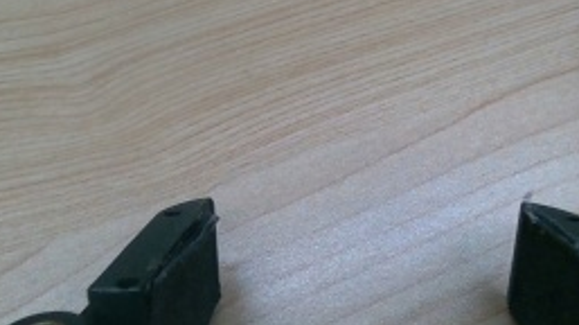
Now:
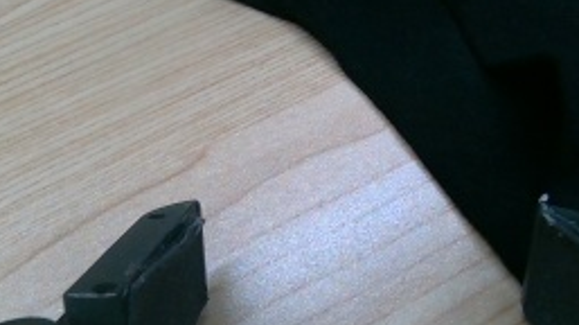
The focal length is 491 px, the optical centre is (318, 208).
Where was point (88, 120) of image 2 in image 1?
[482, 19]
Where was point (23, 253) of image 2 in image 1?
[459, 110]
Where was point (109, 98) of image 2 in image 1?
[494, 5]
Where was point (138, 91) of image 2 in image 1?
[518, 3]
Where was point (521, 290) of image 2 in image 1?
on the gripper
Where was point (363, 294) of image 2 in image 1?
out of view
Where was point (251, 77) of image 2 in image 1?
out of view
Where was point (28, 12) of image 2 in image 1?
out of view
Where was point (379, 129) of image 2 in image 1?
out of view
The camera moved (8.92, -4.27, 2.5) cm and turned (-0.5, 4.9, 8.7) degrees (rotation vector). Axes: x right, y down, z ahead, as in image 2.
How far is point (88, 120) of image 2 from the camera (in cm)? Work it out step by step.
Same point in image 1: (482, 19)
Lens distortion: small
Corrected for the turn = (482, 19) rotated by (0.5, -4.9, -8.7) degrees = (407, -1)
Parallax in x = 407 − 88 = 319 px
Pixels from centre = 407 − 318 = 89 px
Depth = (focal length × move right − pixels from centre × move ahead) ÷ parallax = (491 × 8.92 − 89 × 2.5) ÷ 319 = (4379.72 − 222.5) ÷ 319 = 4157.22 ÷ 319 = 13.0 cm
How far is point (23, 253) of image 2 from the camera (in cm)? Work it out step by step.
Same point in image 1: (459, 110)
Lens distortion: small
Corrected for the turn = (459, 110) rotated by (0.5, -4.9, -8.7) degrees = (399, 91)
Parallax in x = 399 − 23 = 376 px
Pixels from centre = 399 − 318 = 81 px
Depth = (focal length × move right − pixels from centre × move ahead) ÷ parallax = (491 × 8.92 − 81 × 2.5) ÷ 376 = (4379.72 − 202.5) ÷ 376 = 4177.22 ÷ 376 = 11.1 cm
